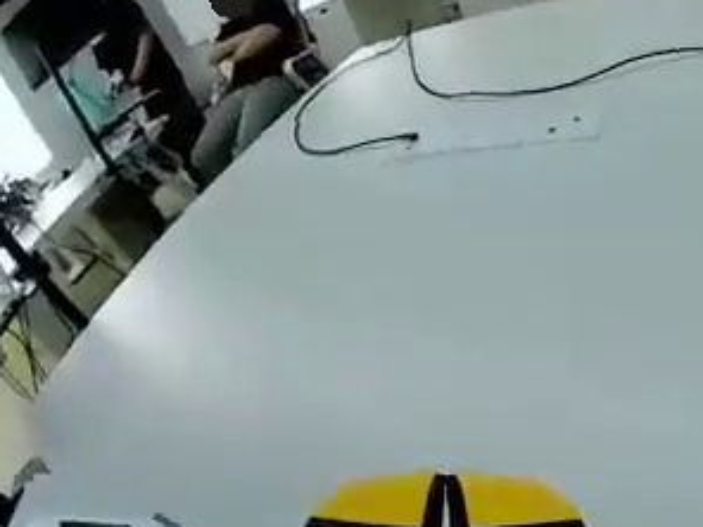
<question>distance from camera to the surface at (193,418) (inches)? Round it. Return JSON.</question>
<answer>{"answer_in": 18}</answer>
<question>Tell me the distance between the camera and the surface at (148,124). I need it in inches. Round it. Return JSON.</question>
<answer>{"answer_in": 86}</answer>
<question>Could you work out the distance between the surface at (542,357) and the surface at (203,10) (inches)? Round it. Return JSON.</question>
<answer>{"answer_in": 134}</answer>
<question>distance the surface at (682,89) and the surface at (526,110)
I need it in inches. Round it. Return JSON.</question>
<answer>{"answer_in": 8}</answer>
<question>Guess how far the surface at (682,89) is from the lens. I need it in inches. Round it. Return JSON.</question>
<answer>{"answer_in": 18}</answer>
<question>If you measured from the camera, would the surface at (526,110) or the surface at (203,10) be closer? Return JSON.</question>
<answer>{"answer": "surface at (526,110)"}</answer>
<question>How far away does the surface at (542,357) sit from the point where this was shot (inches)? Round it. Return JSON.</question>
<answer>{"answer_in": 12}</answer>
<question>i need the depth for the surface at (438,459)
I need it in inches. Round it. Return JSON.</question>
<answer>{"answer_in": 12}</answer>
